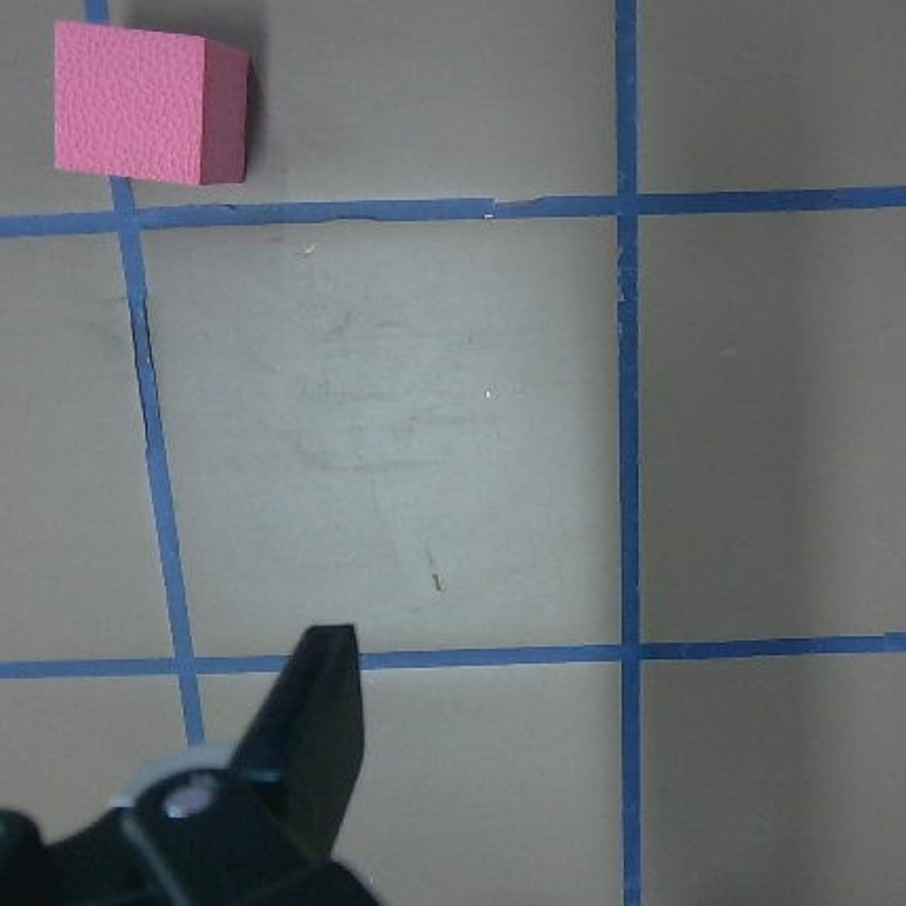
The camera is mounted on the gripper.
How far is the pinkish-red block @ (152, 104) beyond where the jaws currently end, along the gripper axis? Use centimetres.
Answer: 26.7
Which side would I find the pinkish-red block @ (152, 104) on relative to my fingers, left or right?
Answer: left
